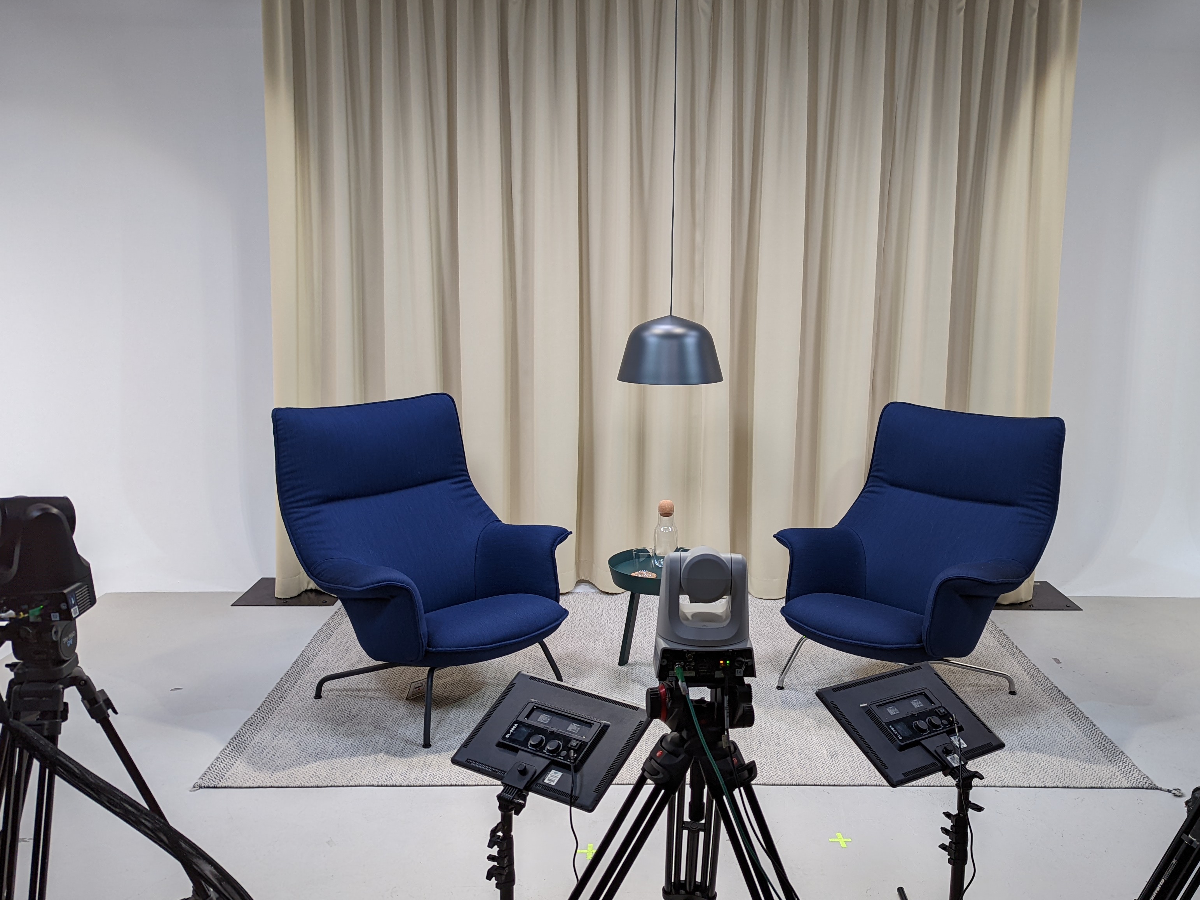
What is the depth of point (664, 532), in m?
4.22
